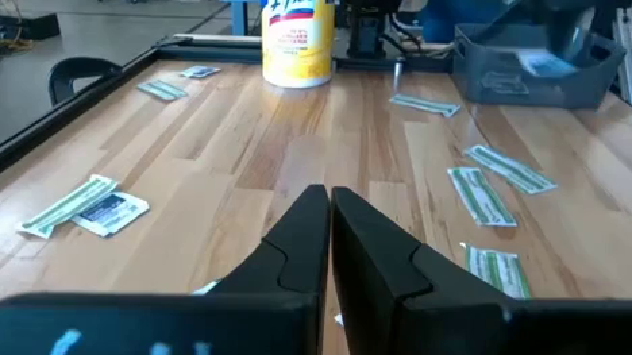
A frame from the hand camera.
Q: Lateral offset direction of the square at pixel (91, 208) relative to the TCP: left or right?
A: It's left for the square at pixel (91, 208).
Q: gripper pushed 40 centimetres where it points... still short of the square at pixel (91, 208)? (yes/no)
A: no
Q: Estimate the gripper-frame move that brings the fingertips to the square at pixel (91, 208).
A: You'd move 18.9 centimetres to the left, 13.6 centimetres down and 23.9 centimetres forward.
